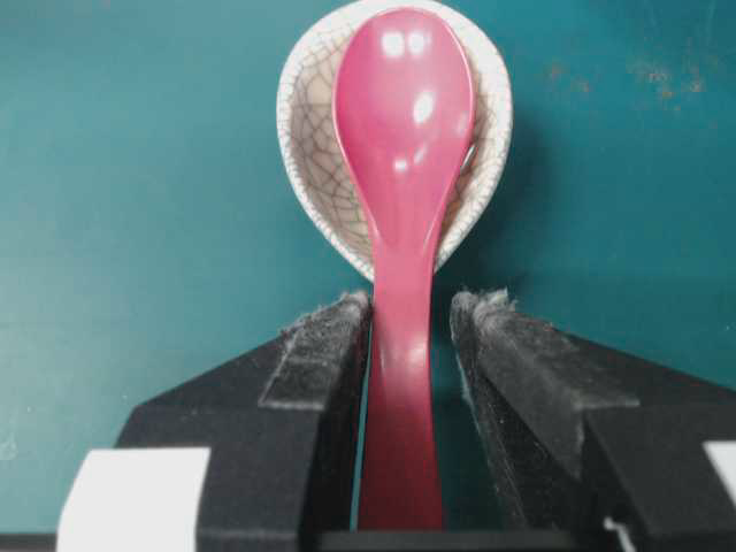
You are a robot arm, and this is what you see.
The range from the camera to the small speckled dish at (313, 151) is twenty-one centimetres.
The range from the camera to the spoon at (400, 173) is twenty centimetres.
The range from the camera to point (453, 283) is twenty-one centimetres.
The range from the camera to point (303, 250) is twenty-two centimetres.
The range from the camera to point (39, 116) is twenty-four centimetres.
